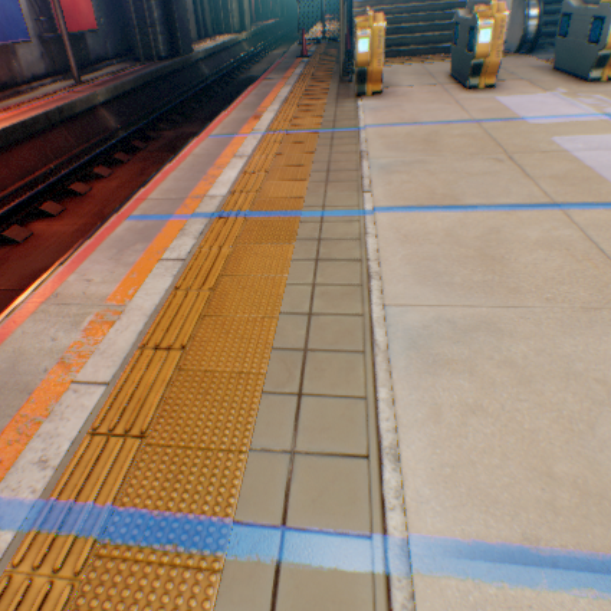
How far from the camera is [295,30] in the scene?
43.6 meters

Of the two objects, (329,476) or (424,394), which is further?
(424,394)

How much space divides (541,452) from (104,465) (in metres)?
1.87

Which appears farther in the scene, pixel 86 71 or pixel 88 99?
pixel 86 71

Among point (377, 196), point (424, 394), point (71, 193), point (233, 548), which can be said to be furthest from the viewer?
point (71, 193)

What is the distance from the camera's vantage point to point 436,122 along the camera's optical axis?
6.55m

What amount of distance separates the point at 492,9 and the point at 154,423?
8.48m

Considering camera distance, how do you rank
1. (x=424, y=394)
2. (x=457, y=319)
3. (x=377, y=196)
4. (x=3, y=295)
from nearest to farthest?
(x=424, y=394) → (x=457, y=319) → (x=377, y=196) → (x=3, y=295)

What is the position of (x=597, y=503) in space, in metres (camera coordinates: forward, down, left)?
(1.87, 0.72, -1.07)

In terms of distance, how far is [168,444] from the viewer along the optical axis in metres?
2.15

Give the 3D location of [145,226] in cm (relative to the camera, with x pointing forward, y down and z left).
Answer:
(420, -76, 153)

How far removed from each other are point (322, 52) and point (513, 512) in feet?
55.0

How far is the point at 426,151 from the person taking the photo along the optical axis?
5476mm

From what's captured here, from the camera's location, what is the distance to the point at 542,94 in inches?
301

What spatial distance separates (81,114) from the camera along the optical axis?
11.1 metres

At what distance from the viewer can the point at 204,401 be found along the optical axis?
7.73 feet

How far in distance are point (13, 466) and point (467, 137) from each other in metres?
5.85

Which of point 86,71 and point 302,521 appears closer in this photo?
point 302,521

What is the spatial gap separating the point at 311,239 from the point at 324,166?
6.23 ft

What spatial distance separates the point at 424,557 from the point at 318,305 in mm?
1603

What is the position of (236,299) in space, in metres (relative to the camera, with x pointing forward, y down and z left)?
(3.10, -0.05, 0.48)

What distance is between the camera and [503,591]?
1.63m

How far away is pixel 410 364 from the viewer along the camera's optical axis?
2.51m
